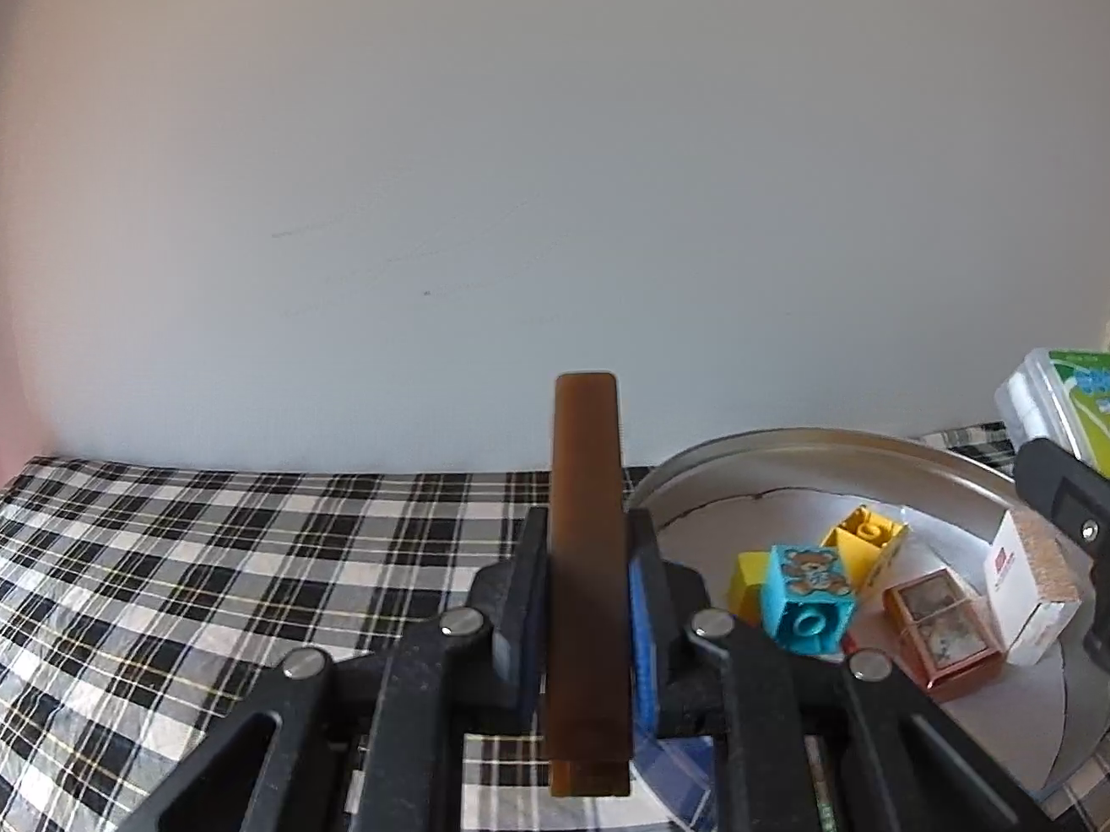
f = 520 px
Comparing how far the yellow toy brick at column 750, row 569 and the brown brush are from the camera, the nearer is the brown brush.
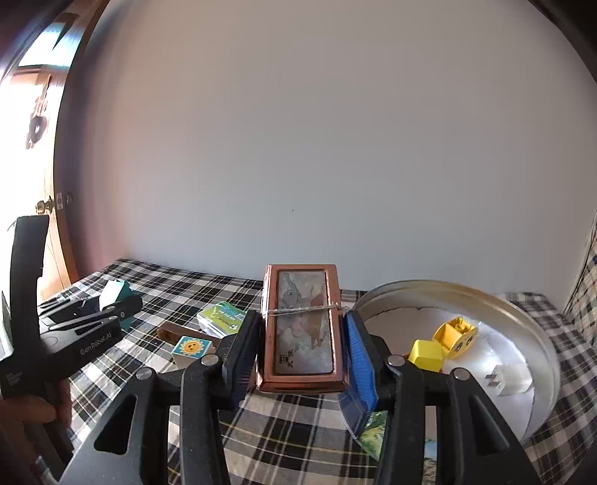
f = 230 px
Comparing how far the copper-framed case and the black-and-white checked cloth at column 284, row 440 are from the camera, the nearer is the copper-framed case.
